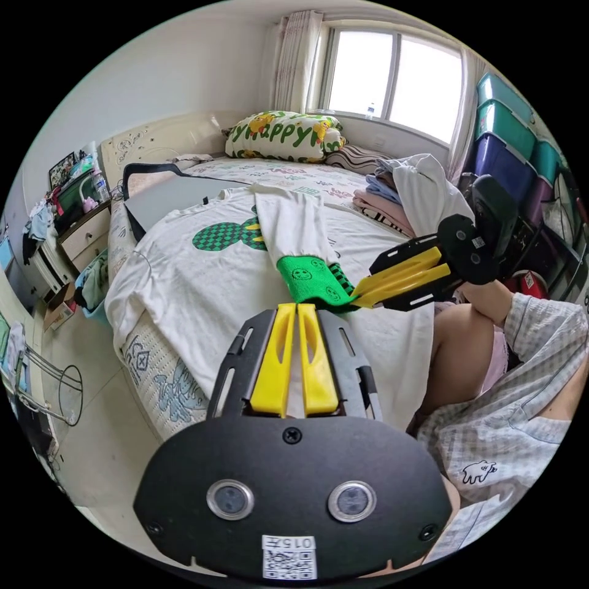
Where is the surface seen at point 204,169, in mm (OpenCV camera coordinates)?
(-672, -962, 935)

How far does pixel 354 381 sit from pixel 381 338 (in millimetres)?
163

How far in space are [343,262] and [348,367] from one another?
0.249 metres

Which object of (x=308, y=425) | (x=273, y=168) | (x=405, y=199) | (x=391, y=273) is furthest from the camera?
(x=273, y=168)

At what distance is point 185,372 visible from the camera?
166mm

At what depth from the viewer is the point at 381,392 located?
0.162m

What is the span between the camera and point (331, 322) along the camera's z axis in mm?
100

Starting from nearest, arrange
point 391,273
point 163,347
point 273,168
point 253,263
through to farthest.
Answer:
1. point 391,273
2. point 163,347
3. point 253,263
4. point 273,168

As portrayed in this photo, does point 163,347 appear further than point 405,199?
No

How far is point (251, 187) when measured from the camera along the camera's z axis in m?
0.514

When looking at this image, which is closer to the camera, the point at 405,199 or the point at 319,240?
the point at 319,240

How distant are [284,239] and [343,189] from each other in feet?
1.845

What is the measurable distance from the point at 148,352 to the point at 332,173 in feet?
3.823

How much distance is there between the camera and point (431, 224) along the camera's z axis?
0.395 metres

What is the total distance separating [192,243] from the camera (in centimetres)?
30.4

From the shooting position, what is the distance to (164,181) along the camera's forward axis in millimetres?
766

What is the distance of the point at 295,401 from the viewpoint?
6.04 inches

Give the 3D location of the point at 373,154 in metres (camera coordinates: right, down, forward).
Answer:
(0.622, -1.162, 0.989)

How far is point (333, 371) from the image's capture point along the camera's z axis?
0.073 metres

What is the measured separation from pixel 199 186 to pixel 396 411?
94.7cm

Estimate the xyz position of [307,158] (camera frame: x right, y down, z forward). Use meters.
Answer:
(0.087, -1.112, 1.080)

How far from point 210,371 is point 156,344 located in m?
0.101
